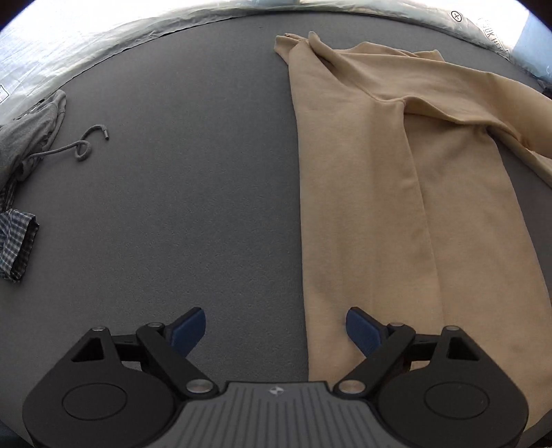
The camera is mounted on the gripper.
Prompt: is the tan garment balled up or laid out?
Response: it's laid out mostly flat, with some folds and creases in it.

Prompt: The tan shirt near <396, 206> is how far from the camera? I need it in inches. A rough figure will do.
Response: 7 inches.

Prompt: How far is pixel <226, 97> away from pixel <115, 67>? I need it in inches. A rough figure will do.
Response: 13 inches.

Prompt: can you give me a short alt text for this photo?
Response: a tan garment lies on a dark grey surface in front of two black gripper fingers, with a hook and some darker fabric off to the left.

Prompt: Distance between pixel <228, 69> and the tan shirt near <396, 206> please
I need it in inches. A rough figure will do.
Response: 11 inches.

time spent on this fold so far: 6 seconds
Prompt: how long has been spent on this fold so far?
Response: 6 seconds

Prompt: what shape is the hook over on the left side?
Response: it's a thin, curved hook with a bend at its end.

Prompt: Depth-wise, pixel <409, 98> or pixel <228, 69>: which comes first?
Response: Pixel <409, 98>.

